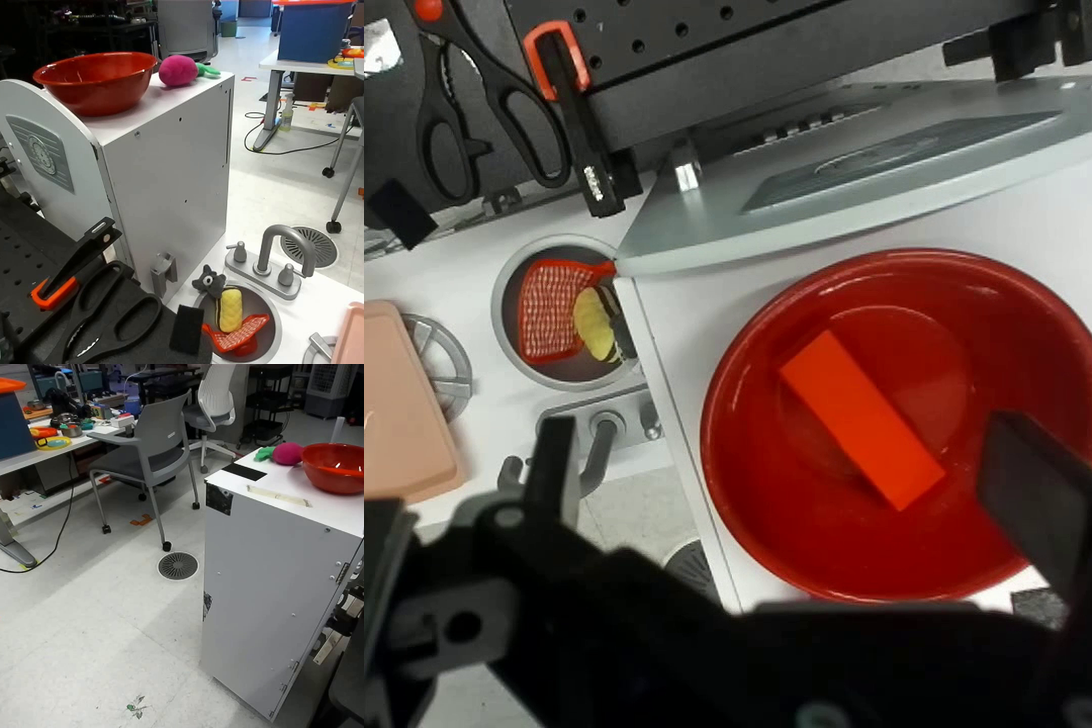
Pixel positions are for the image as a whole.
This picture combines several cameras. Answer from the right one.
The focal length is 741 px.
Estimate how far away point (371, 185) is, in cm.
46.7
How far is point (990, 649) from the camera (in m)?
0.089
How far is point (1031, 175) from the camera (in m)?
0.265
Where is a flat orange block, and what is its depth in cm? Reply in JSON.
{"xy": [863, 420], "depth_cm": 32.9}
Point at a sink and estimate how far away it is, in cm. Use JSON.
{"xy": [506, 303], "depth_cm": 74.5}
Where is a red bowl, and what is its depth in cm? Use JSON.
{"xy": [973, 546], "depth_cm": 32.7}
